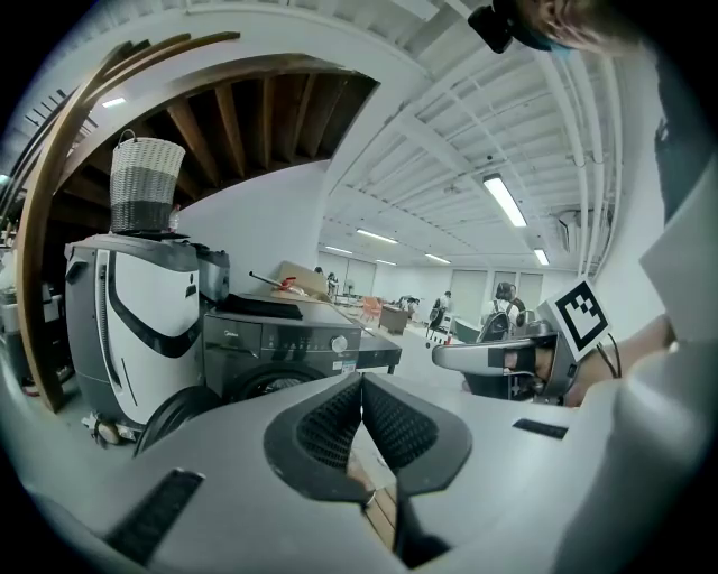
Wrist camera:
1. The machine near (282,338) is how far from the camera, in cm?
55.3 cm
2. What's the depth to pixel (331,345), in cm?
63.7 cm
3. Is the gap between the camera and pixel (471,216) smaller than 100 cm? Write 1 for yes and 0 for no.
0
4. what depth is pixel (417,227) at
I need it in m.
3.823 m
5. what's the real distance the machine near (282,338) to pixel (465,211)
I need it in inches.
133.2 in
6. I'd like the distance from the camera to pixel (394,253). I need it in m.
5.885 m
